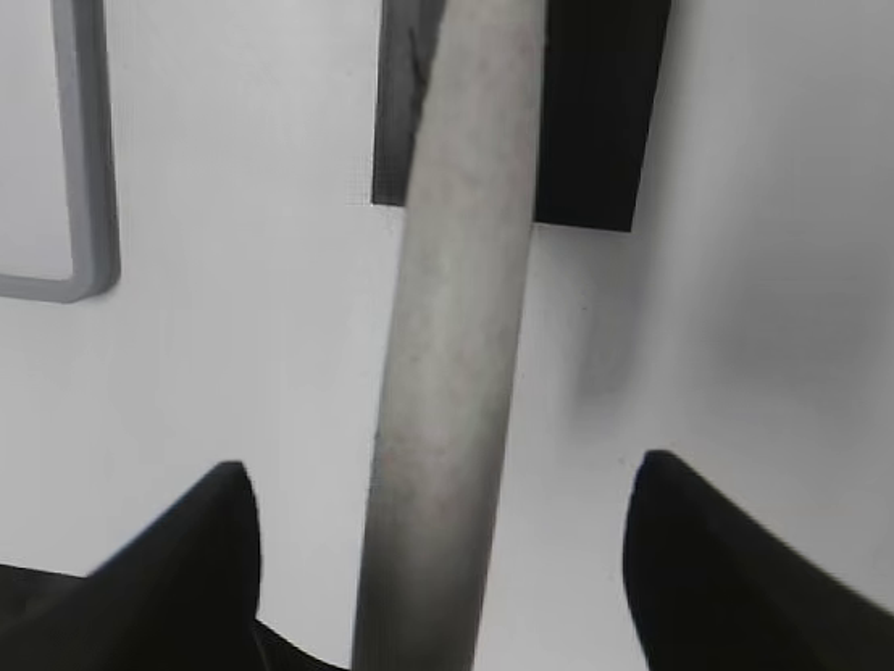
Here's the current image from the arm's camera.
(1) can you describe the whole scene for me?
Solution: a close-up view looks onto a white surface with a black straight-edged patch at the top and a grey rounded-corner border at the upper left. a blurry, pale grey long object with faint speckles stretches from top to bottom through the middle. dark, out-of-focus shapes poke in from both lower corners.
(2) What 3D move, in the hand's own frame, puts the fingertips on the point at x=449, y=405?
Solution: Travel 0.1 centimetres right, 2.4 centimetres up and 0.6 centimetres back.
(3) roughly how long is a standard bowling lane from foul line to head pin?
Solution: about 60 feet (18 metres)
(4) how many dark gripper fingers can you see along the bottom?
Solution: two
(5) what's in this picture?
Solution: a long, pale grey strip-like object runs up the middle of the view over a white surface, with dark gripper fingers at the bottom corners.
